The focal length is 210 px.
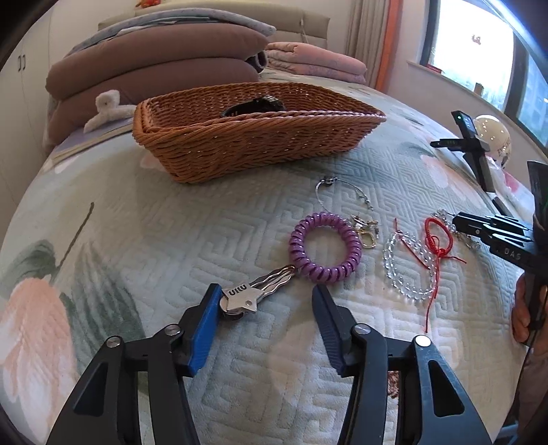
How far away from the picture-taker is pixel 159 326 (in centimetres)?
10.1

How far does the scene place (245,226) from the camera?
0.155 meters

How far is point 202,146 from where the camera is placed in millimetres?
135

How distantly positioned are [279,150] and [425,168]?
0.268 meters

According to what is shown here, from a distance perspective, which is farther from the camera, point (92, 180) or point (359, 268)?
point (92, 180)

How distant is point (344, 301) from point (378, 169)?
0.193 metres

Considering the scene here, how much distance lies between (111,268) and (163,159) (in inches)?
3.61

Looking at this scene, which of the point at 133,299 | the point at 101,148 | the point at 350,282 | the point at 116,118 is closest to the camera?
the point at 133,299

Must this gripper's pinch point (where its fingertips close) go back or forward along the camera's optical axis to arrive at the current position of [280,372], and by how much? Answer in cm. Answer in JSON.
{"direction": "back", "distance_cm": 3.8}

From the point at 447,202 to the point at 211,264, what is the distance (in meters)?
0.304

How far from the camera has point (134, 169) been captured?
0.198m

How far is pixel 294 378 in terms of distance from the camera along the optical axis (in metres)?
0.090

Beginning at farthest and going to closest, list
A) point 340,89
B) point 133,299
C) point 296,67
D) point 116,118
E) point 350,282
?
1. point 296,67
2. point 340,89
3. point 116,118
4. point 350,282
5. point 133,299

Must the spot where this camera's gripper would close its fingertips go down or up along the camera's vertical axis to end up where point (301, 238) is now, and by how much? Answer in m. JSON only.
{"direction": "up", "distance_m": 0.032}

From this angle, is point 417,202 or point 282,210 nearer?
point 282,210

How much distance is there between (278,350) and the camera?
0.328ft

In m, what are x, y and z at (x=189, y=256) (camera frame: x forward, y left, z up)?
(0.134, 0.054, -0.015)

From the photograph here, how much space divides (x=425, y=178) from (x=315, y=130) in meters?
0.200

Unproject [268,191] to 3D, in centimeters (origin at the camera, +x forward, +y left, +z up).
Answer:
(18.3, 0.1, 3.8)

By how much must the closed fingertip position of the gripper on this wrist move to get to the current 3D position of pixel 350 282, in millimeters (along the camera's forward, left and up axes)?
(1, -54, 3)

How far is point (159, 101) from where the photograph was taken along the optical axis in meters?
0.215

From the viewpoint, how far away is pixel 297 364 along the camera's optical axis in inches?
3.76

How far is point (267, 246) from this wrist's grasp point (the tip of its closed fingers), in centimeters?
3.0

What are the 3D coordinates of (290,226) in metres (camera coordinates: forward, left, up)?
(0.158, -0.015, 0.006)

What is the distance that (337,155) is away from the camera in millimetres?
245

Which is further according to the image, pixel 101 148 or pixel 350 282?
pixel 101 148

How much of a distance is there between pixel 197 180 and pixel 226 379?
0.155m
